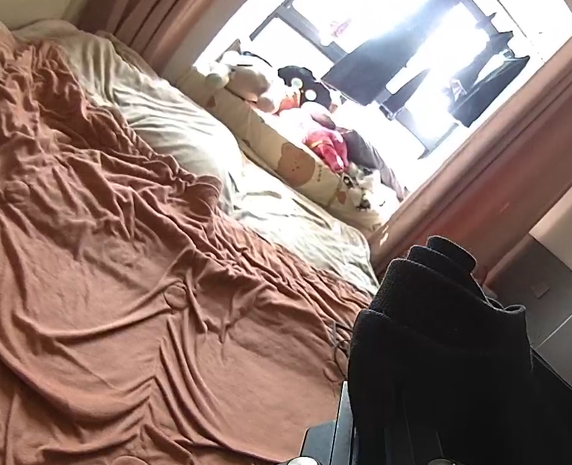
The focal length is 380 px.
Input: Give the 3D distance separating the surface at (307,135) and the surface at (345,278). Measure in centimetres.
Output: 85 cm.
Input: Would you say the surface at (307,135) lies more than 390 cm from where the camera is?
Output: No.
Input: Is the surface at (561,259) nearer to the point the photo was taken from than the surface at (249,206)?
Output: No.
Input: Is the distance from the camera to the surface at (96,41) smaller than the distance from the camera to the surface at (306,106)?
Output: Yes.
